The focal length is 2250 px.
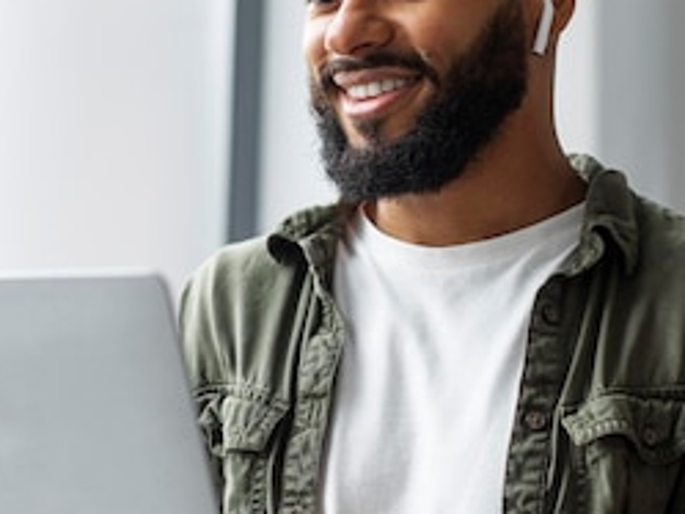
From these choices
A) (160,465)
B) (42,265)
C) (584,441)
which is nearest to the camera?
(160,465)

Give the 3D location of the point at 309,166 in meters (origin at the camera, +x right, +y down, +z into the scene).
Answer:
(-0.04, -0.11, 2.64)

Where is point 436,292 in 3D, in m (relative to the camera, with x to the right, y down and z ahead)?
(0.06, 0.02, 1.45)

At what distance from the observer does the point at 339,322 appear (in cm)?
145

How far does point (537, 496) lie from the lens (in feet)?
4.48

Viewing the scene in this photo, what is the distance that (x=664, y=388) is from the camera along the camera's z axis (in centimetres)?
138

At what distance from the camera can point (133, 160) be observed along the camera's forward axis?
7.99 ft

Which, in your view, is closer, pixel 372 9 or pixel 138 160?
pixel 372 9

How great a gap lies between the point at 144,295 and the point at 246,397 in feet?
1.40

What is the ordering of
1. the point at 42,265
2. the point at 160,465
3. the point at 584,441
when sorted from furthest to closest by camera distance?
the point at 42,265, the point at 584,441, the point at 160,465

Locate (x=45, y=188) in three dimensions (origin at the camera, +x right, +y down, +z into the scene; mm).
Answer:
(-299, -69, 2269)

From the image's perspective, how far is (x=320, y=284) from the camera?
4.81ft

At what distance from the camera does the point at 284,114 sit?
8.73 ft

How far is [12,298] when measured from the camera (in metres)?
1.08

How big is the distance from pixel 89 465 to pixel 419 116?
1.24ft

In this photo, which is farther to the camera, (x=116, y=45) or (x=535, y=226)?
(x=116, y=45)

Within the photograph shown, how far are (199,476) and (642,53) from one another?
1.96m

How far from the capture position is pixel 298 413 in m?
1.44

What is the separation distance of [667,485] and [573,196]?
22 cm

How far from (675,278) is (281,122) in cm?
129

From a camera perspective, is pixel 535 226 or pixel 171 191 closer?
pixel 535 226

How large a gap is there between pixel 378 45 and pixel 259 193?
1.30 metres

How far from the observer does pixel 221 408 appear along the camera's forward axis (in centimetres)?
149
